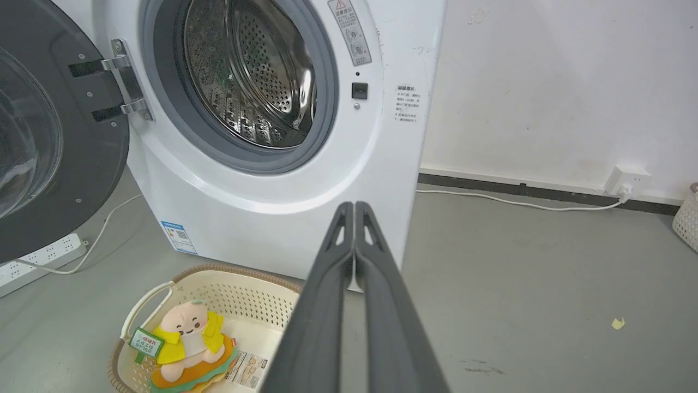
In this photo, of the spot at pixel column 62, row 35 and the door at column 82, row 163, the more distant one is the door at column 82, row 163.
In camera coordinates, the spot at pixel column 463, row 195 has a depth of 967 millimeters.
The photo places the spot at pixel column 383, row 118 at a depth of 379 millimeters.
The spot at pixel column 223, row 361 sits 491 millimeters from the camera.
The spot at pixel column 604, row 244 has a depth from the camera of 780 millimeters.
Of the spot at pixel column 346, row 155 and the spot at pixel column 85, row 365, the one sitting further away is the spot at pixel column 85, row 365.
